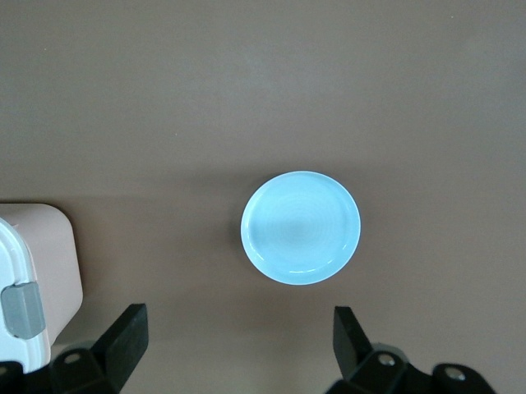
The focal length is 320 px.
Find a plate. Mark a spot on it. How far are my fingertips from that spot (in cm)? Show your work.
Where the fingertips would meet: at (244, 313), depth ≈ 16.4 cm
Plate: at (300, 221), depth ≈ 50.1 cm
Forward = object depth - fingertip depth = 50.1 - 16.4 = 33.7 cm
Right of the fingertips ≈ 6.6 cm
Down from the fingertips ≈ -2.4 cm
Distance = √(forward² + right² + down²) = √(33.7² + 6.6² + (-2.4)²) = 34.4 cm
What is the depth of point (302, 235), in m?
0.51
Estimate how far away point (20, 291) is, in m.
0.35
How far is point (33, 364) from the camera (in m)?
0.38
